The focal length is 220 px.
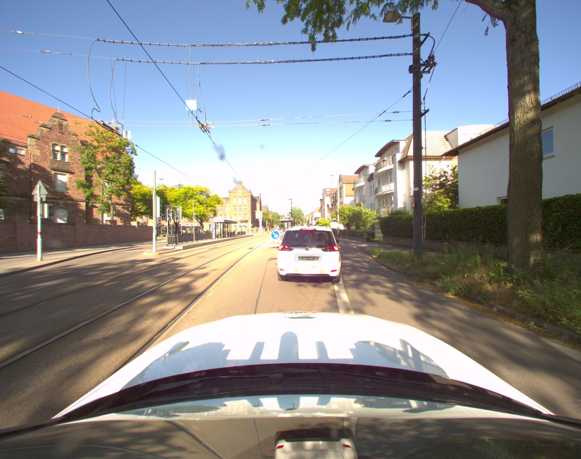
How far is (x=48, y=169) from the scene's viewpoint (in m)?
30.3

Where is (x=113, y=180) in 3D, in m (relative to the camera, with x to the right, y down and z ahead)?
(-24.15, -6.69, 31.04)

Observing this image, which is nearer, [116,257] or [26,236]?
[116,257]

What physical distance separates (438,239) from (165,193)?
58315 millimetres

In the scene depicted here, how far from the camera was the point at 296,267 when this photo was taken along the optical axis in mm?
5910

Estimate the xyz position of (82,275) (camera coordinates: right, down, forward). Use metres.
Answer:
(-7.55, 1.66, 8.33)

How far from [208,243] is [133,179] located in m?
20.3

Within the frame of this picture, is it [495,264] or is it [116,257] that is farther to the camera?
[116,257]

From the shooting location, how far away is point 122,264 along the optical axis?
10817 millimetres

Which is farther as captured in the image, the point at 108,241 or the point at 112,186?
the point at 112,186

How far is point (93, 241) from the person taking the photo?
2273 cm

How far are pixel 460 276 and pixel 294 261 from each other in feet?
13.5

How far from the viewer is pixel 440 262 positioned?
20.1 feet

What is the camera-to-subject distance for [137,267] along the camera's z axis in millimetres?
9865

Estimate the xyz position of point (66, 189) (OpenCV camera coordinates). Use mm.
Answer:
(-31265, -5515, 31867)

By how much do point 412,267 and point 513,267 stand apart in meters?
3.19

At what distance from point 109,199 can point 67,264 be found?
26.5 meters

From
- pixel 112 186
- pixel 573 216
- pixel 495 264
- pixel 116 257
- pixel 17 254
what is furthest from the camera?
pixel 112 186

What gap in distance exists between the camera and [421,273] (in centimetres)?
630

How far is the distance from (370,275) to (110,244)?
2754 cm

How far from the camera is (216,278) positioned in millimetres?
7138

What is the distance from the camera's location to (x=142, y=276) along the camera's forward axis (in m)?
7.82

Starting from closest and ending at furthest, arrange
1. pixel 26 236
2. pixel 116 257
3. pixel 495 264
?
pixel 495 264, pixel 116 257, pixel 26 236
